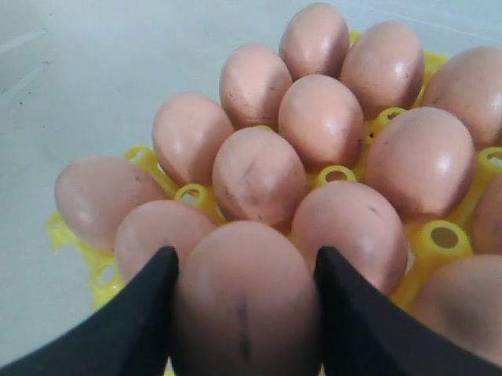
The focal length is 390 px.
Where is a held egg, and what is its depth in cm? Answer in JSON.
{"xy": [247, 314], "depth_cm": 8.3}
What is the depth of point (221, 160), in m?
0.158
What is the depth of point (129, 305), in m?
0.083
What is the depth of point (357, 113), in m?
0.177
